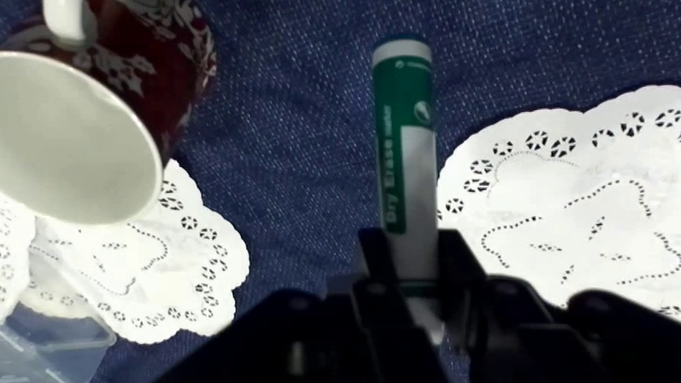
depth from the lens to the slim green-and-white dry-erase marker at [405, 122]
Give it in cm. 16.6
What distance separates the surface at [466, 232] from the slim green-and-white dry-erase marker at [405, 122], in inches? 8.6
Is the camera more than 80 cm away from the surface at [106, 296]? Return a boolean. false
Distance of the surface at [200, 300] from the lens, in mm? 440
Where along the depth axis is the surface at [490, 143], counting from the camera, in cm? 31.7
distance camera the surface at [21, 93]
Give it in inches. 9.7
